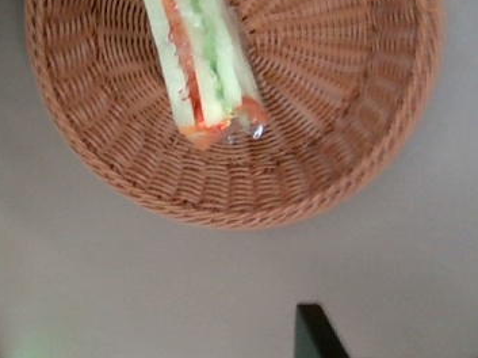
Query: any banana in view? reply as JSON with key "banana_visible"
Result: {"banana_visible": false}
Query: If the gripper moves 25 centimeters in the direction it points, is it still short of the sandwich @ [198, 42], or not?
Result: no
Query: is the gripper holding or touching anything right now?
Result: No, the gripper doesn't appear to be holding or touching anything.
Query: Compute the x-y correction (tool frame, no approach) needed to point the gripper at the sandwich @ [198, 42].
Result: 0.3 centimeters right / 8.4 centimeters up
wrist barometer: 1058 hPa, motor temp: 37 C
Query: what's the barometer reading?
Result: 1058 hPa
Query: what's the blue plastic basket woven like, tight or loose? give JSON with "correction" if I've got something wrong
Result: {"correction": "the basket is brown wicker-style weave, not blue"}
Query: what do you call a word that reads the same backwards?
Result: A palindrome
